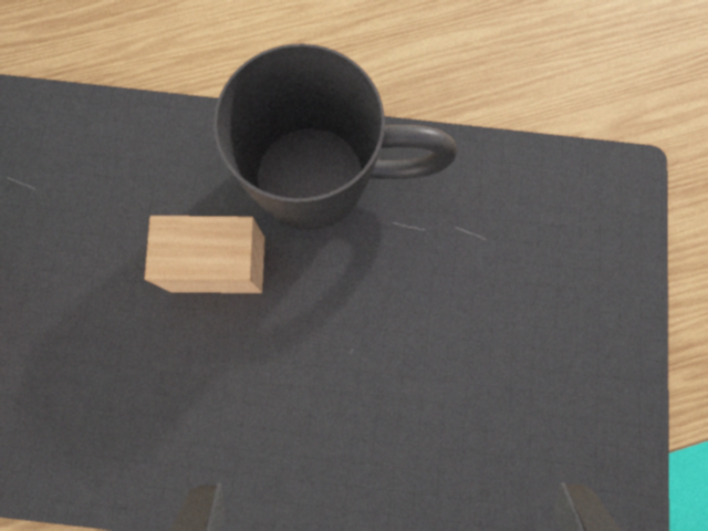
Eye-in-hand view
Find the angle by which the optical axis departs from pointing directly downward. 12°
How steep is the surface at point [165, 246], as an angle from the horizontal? 0°
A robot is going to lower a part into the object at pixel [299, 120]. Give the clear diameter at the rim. 70mm
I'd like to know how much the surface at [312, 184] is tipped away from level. 0°
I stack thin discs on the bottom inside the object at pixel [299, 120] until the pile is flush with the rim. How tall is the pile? 68mm
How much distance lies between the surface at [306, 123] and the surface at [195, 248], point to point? 97mm
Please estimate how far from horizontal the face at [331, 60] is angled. 88°
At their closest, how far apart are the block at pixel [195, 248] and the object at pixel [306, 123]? 7mm
